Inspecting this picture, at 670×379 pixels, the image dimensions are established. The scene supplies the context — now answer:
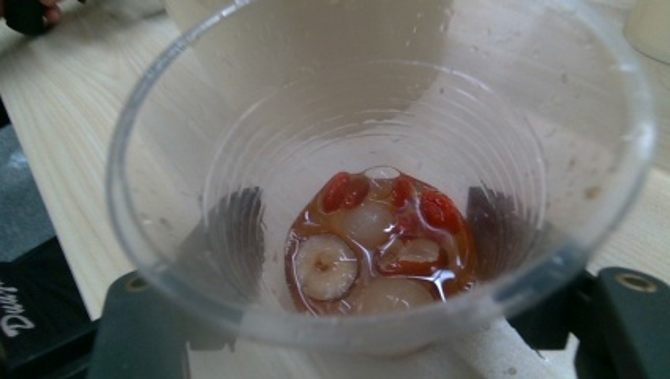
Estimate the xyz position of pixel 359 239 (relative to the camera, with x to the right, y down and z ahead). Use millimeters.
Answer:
(8, 15, 105)

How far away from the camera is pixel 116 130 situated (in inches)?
8.03

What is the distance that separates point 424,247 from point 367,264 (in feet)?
0.057

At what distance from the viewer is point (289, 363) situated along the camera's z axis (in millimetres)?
121

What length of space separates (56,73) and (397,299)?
1.027 ft

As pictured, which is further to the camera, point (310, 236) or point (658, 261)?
point (658, 261)

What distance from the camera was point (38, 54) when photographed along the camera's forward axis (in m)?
0.281

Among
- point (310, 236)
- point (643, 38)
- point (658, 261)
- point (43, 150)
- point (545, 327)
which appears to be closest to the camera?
point (545, 327)

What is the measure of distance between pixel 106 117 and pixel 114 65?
0.059 metres

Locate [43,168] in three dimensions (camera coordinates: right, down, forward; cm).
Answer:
(-17.3, -1.2, 20.2)

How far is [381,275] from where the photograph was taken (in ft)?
0.327

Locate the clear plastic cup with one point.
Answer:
(380, 158)

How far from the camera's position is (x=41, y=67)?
269mm

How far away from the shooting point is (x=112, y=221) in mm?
170

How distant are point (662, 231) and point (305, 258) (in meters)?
0.130

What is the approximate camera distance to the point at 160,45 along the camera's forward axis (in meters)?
0.257

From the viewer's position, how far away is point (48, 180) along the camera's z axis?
0.195 metres

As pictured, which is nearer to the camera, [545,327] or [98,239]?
[545,327]
